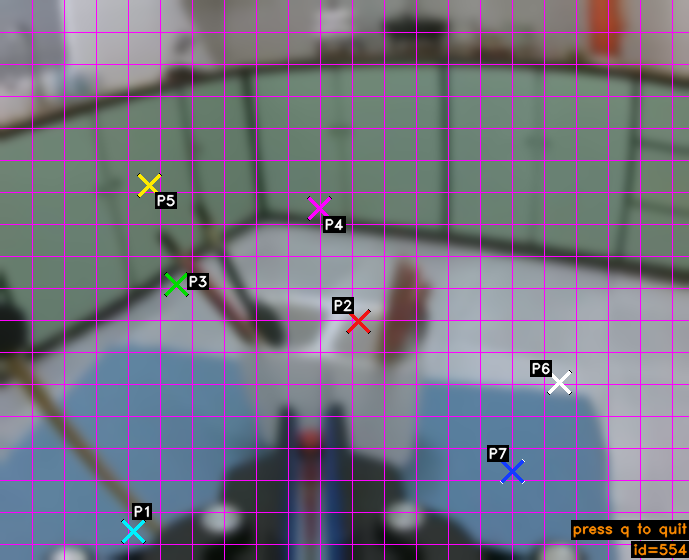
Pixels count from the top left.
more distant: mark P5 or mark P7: Mark P5
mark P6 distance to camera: 1.22 meters
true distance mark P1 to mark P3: 1.62 meters
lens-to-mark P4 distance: 2.27 meters
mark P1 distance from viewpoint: 0.34 meters
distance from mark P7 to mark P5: 1.68 meters
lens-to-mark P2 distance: 0.40 meters
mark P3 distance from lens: 1.87 meters
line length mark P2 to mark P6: 1.03 meters
